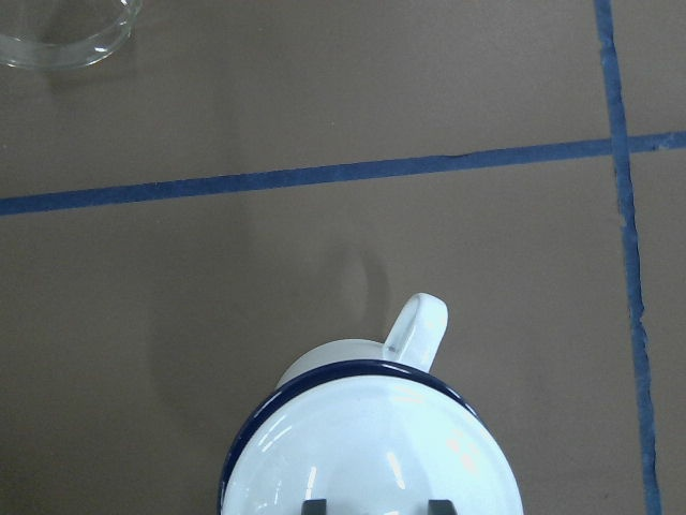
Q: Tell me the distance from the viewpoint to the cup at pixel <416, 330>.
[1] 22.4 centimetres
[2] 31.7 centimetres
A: [1]
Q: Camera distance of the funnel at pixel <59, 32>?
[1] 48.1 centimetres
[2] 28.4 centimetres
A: [2]
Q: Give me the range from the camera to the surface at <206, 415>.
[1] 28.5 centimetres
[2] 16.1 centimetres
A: [1]
